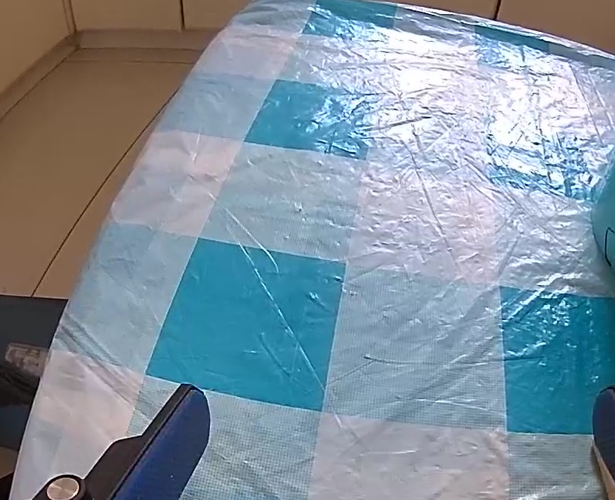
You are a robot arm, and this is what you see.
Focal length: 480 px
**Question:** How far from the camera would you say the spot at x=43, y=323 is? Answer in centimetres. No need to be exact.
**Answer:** 63 cm from the camera.

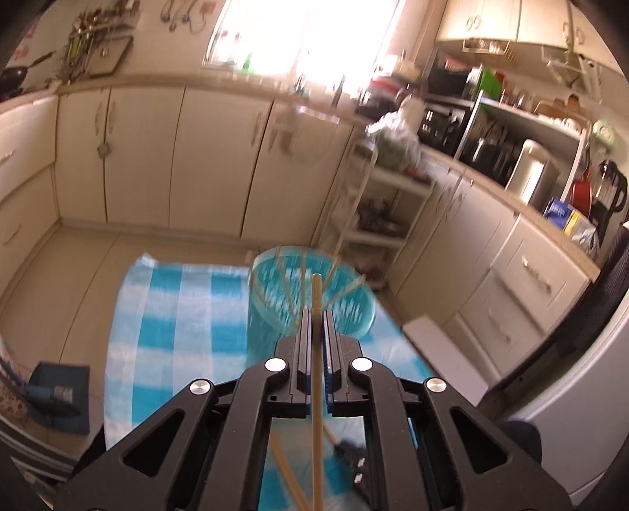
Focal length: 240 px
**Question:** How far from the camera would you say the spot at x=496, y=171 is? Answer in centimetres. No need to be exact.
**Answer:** 85 cm from the camera.

